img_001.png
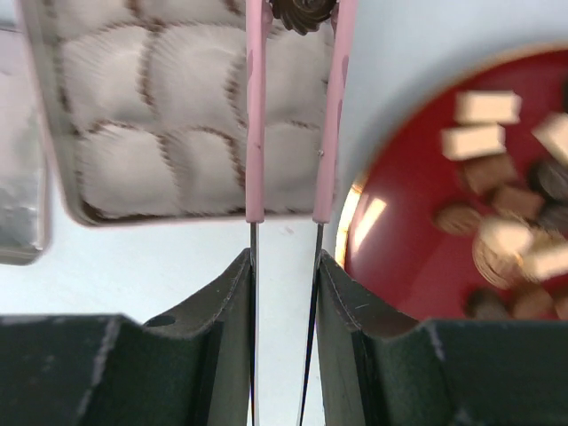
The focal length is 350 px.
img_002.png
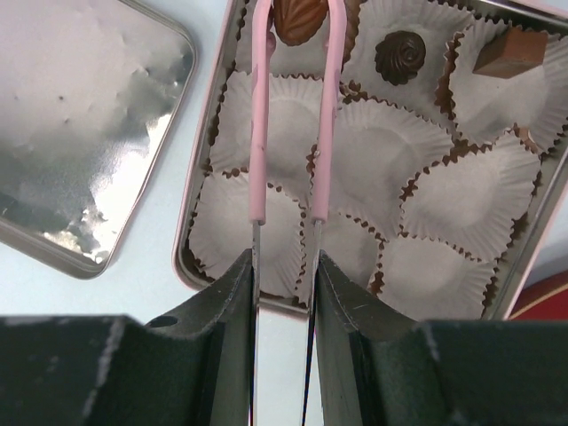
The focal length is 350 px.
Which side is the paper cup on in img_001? left
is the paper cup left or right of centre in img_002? right
